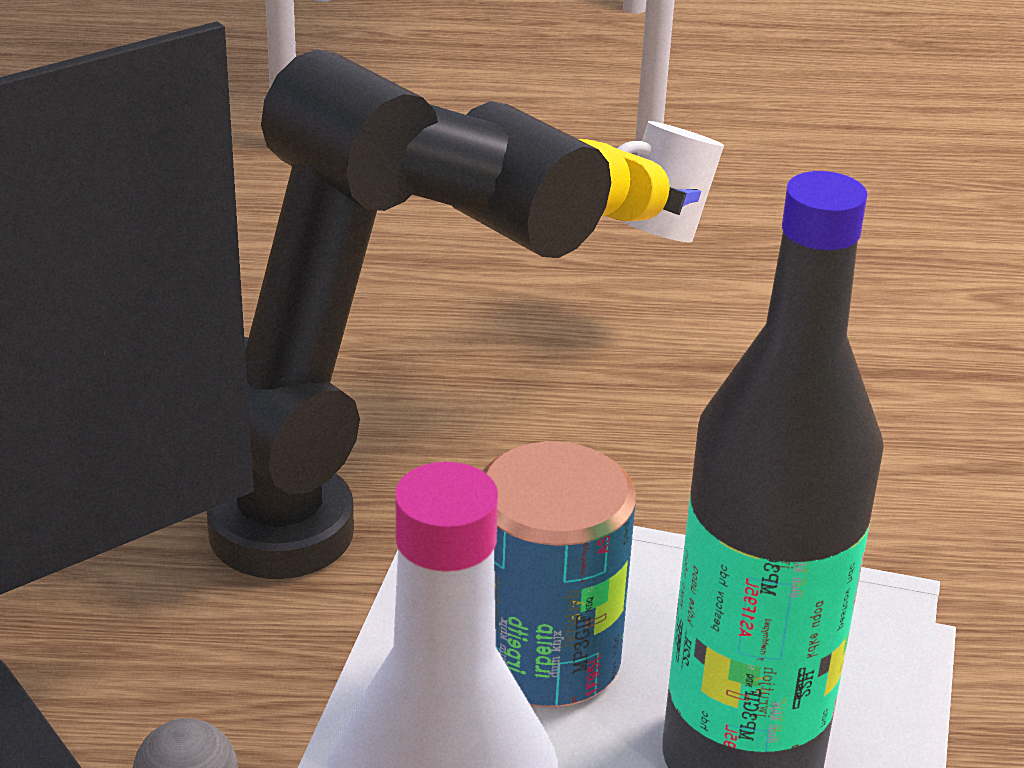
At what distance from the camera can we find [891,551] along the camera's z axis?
1.432 meters

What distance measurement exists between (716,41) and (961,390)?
2.354 feet

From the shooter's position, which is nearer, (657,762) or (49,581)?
(657,762)

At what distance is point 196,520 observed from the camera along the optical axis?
4.710 ft

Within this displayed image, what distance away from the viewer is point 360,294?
170.7cm

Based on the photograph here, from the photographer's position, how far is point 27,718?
4.087ft

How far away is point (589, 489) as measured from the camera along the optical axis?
0.847m

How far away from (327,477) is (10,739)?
0.954 feet

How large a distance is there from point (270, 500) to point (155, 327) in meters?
0.257

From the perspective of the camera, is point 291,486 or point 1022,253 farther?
point 1022,253

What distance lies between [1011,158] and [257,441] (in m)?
1.009

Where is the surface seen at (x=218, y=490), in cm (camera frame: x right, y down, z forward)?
(-19.8, 7.2, 124.3)

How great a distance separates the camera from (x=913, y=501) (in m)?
1.484

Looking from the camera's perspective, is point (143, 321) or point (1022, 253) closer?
point (143, 321)

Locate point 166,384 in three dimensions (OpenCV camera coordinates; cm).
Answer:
(-21.9, 0.0, 116.9)

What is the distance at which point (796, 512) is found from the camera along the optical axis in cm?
73.4

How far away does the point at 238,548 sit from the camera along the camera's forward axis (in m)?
1.369
